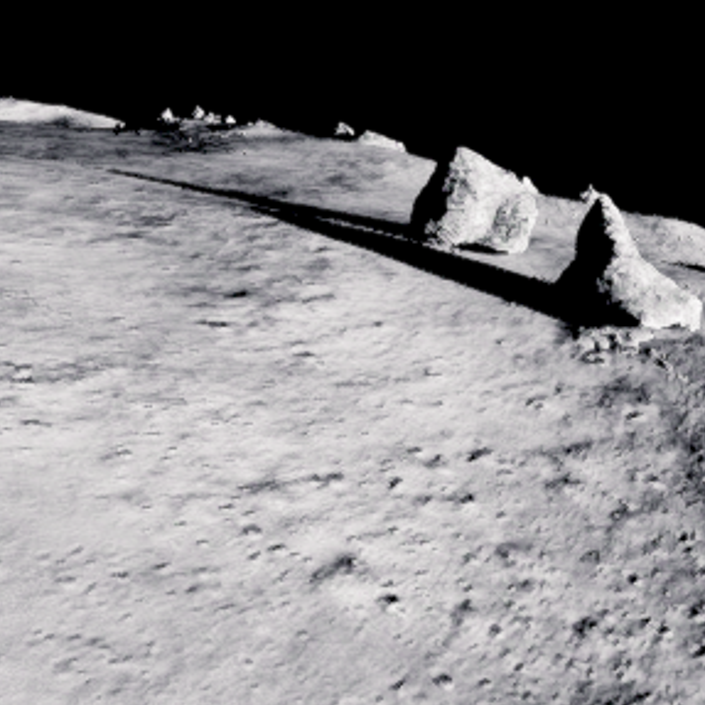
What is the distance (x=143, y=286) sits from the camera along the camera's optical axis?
2970cm

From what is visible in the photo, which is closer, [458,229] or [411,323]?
[411,323]

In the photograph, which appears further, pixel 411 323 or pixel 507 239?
pixel 507 239

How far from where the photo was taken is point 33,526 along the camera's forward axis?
630 inches

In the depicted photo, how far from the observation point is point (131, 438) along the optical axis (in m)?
20.2

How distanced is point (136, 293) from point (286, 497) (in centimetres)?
1206

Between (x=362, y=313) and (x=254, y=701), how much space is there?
69.8 ft

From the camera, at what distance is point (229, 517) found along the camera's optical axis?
18785mm

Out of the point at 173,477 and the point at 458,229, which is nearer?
the point at 173,477

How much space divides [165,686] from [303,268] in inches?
1009

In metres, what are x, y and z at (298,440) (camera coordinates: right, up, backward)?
(-1.59, -2.39, -23.08)

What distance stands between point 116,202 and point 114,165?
29575 millimetres

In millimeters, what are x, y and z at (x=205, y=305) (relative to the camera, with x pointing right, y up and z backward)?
(-5653, 1911, -29821)

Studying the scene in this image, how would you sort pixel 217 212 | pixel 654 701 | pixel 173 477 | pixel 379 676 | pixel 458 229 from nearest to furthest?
pixel 379 676 < pixel 654 701 < pixel 173 477 < pixel 217 212 < pixel 458 229

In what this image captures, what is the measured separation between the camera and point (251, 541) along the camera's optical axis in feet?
60.0

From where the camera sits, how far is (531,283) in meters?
44.2

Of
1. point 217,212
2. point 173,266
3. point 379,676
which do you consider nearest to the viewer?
point 379,676

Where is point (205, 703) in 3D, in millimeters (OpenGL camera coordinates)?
(-2442, -5617, -13739)

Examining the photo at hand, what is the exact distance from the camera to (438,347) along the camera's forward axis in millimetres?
32537

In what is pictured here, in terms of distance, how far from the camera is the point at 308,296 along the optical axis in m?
34.1

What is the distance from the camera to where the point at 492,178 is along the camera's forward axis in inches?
1934

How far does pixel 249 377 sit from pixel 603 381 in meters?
15.3

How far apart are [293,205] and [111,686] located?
48.5 metres
